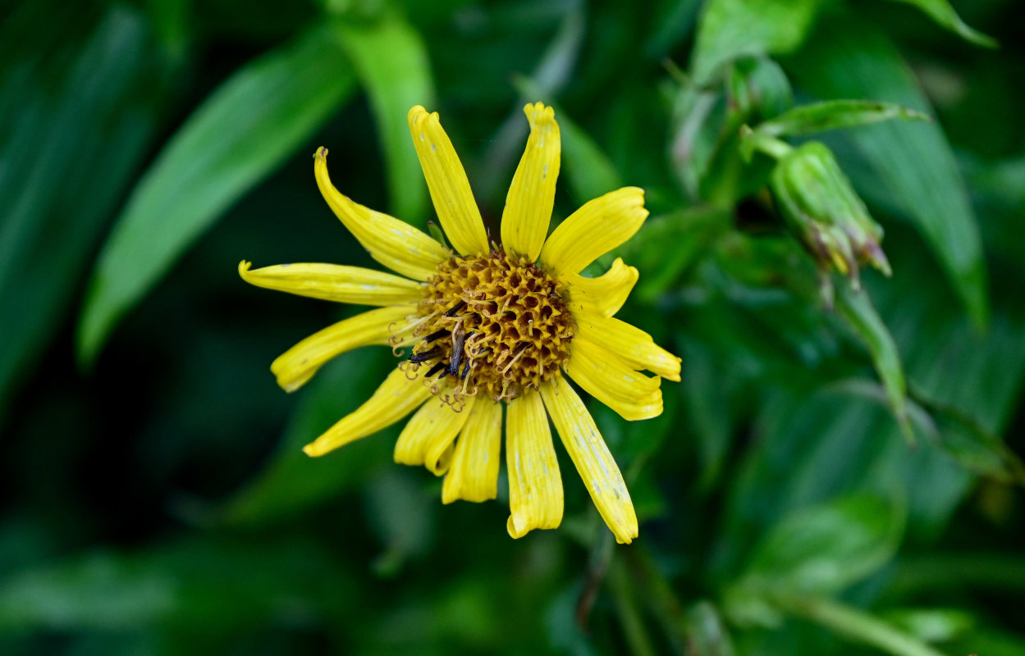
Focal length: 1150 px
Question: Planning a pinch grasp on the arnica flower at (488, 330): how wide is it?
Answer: The arnica flower at (488, 330): about 2.4 inches.

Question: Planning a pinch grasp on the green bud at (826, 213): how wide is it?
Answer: The green bud at (826, 213): about 0.3 inches.

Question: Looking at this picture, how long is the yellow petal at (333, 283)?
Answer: Somewhere around 0.9 inches.

